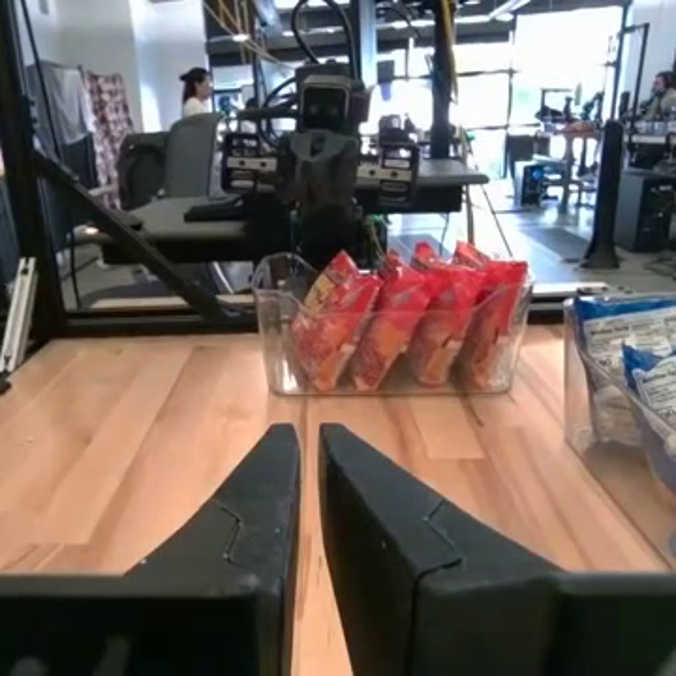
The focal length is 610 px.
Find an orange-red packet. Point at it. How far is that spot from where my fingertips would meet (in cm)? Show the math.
Where the fingertips would meet: at (314, 445), depth ~ 10.9 cm
Orange-red packet: at (406, 291), depth ~ 55.7 cm
Forward = object depth - fingertip depth = 55.7 - 10.9 = 44.8 cm
Right of the fingertips ~ 12.8 cm
Down from the fingertips ~ -6.4 cm
Straight-line distance = sqrt(forward**2 + right**2 + down**2) = sqrt(44.8**2 + 12.8**2 + (-6.4)**2) = 47.0 cm
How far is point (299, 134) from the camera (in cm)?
55.0
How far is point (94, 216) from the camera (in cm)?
73.6
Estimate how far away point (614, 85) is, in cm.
411.6
